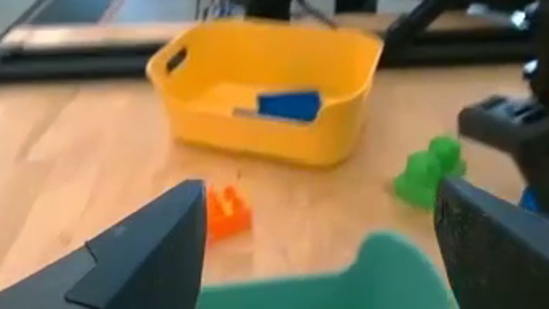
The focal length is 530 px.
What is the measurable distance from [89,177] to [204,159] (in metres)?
0.105

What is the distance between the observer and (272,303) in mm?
316

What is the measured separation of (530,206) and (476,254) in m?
0.349

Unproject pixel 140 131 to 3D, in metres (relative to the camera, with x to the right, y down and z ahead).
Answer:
(-0.137, -0.024, 0.533)

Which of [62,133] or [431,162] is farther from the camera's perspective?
[62,133]

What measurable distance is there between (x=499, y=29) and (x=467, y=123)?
39.8cm

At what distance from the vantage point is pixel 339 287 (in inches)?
12.44

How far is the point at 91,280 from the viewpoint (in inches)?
2.63

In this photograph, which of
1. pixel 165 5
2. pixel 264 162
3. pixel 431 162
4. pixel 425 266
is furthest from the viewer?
pixel 165 5

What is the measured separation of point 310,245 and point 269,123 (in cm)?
11.2

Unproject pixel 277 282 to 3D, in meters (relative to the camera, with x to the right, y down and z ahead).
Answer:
(0.002, 0.074, 0.310)

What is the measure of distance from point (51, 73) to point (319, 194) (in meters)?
0.377

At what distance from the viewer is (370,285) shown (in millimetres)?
315

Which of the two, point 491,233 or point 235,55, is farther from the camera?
point 235,55

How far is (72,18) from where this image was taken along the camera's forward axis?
303.8 centimetres

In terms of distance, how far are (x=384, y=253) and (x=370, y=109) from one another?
274 mm

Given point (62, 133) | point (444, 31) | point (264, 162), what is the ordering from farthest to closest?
point (444, 31) → point (62, 133) → point (264, 162)

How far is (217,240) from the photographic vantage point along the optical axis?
0.408 m

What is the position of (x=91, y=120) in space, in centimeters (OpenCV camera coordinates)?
(-19.4, -3.6, 55.3)

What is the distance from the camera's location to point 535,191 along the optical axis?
1.197 ft

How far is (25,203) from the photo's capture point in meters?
0.449

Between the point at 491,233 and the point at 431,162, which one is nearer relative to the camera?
the point at 491,233

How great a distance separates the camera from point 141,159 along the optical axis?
1.630 feet
